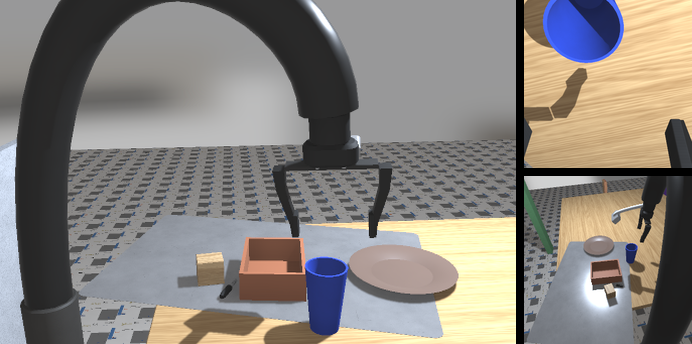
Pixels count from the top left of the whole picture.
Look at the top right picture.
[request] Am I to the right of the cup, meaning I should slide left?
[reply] Yes.
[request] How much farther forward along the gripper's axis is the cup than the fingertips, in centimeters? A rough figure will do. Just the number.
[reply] 14
